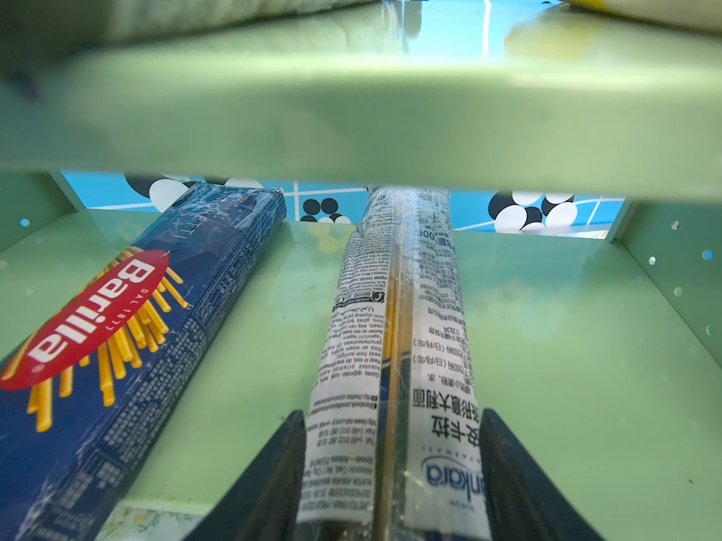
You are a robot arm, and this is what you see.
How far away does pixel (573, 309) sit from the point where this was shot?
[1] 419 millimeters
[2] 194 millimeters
2
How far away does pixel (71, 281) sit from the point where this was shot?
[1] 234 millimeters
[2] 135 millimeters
1
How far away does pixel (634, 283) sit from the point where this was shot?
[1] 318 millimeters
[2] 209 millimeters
2
